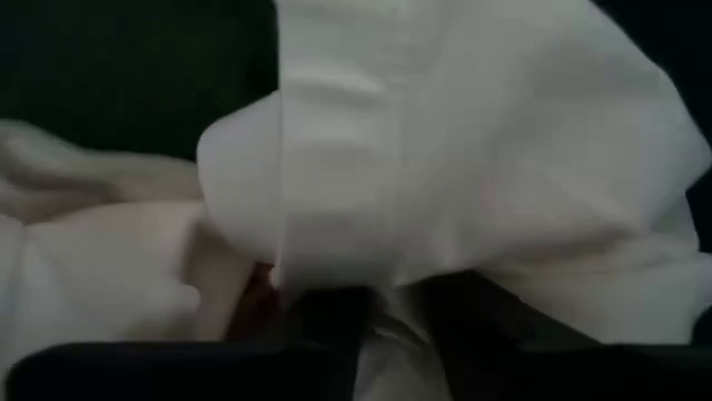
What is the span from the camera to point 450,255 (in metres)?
0.08

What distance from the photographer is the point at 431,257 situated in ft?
0.26

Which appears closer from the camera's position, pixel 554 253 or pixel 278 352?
pixel 278 352

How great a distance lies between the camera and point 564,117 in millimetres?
90

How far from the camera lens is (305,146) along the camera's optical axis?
0.245ft

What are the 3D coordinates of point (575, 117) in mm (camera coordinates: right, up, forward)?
(55, 21, 90)

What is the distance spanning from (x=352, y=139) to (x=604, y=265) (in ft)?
0.24

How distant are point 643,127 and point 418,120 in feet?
0.20

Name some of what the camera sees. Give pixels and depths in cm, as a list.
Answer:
- white garment (445, 146): 7.9 cm

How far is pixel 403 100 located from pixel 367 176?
0.067 ft

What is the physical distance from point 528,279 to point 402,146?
0.154 ft

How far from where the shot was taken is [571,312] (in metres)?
0.09

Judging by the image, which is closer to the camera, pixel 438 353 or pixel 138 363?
pixel 138 363

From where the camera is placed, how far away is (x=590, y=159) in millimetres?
90

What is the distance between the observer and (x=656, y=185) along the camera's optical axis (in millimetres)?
90

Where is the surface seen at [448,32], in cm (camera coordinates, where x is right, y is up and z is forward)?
(2.2, 4.1, 8.6)

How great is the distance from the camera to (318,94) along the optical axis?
0.08 metres
